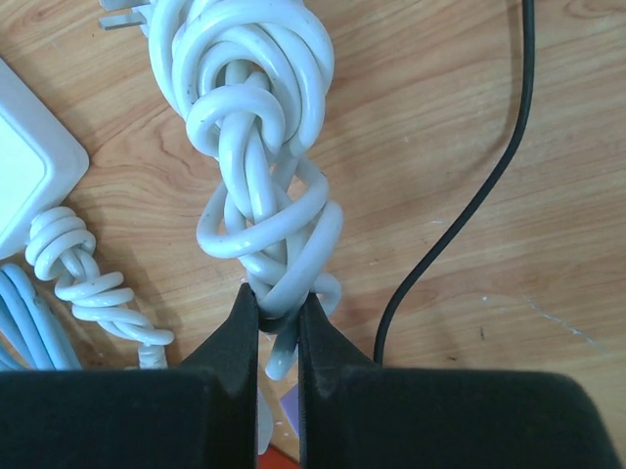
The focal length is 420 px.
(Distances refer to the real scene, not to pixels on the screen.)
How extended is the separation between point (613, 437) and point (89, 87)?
0.290 m

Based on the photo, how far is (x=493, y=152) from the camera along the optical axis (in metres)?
0.171

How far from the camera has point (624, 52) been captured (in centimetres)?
15.4

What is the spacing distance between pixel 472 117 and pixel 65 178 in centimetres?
17.6

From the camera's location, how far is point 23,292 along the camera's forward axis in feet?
0.678

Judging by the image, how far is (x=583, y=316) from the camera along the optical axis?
0.184m

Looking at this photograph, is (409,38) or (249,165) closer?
(249,165)

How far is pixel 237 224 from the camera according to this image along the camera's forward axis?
11.9 centimetres

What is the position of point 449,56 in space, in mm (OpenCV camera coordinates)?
(51, -67, 163)

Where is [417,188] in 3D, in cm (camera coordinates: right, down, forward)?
(4.3, -1.9, 17.9)

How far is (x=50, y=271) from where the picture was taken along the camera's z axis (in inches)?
7.59

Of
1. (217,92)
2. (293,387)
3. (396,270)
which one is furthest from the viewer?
(293,387)

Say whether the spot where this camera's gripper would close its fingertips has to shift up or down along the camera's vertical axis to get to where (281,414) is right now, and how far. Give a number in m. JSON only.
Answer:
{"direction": "down", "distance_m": 0.078}

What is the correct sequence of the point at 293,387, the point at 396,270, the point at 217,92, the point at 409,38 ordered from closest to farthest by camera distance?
the point at 217,92 → the point at 409,38 → the point at 396,270 → the point at 293,387

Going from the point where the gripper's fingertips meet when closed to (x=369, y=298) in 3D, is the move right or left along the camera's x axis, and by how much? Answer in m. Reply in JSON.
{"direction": "right", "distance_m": 0.036}

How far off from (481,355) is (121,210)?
0.611 ft

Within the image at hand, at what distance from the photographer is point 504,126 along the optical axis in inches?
6.57

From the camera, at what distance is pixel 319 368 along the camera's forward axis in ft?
0.250

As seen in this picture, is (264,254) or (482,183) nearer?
(264,254)

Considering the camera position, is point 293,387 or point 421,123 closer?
point 421,123

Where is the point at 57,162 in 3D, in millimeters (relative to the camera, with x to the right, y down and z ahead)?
(-112, -31, 177)

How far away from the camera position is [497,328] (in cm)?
19.2

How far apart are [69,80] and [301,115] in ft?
0.451

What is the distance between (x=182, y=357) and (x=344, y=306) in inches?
3.81

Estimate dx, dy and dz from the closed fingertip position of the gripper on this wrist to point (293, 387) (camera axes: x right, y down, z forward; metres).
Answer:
(0.000, 0.060, 0.071)

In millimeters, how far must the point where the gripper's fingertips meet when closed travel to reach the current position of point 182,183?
83

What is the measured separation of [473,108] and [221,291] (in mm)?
140
